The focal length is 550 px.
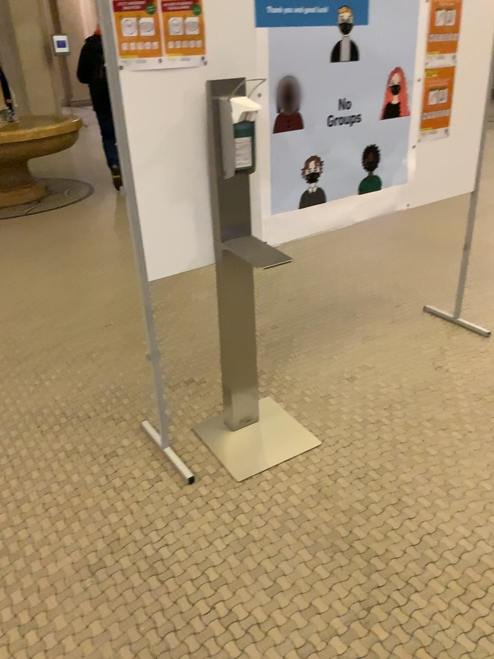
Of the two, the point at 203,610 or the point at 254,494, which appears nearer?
the point at 203,610

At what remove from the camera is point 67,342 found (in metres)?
3.08

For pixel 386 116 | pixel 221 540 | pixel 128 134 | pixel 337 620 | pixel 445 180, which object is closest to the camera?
pixel 337 620

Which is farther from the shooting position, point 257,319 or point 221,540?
point 257,319

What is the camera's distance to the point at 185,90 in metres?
1.71

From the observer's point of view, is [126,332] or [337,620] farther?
[126,332]

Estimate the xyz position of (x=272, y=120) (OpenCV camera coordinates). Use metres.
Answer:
(0.10, -0.72, 1.94)

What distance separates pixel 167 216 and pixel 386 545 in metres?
1.29

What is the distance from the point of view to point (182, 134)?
175 centimetres

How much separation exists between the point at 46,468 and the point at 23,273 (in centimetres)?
237

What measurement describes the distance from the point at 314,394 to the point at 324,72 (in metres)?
1.35

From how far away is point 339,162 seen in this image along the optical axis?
2195 mm

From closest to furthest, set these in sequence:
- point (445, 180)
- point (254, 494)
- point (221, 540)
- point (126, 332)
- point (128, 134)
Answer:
point (128, 134), point (221, 540), point (254, 494), point (445, 180), point (126, 332)

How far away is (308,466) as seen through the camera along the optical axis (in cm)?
209

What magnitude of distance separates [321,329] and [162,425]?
46.6 inches

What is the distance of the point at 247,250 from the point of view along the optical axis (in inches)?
78.2

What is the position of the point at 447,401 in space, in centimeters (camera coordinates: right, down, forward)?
(89, 35, 242)

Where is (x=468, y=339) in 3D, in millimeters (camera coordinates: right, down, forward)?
(1180, 93, 2896)

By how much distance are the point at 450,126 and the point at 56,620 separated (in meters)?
2.49

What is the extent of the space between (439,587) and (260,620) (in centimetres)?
54

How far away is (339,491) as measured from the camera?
6.44ft

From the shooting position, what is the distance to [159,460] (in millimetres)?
2154

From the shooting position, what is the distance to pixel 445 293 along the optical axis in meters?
3.46
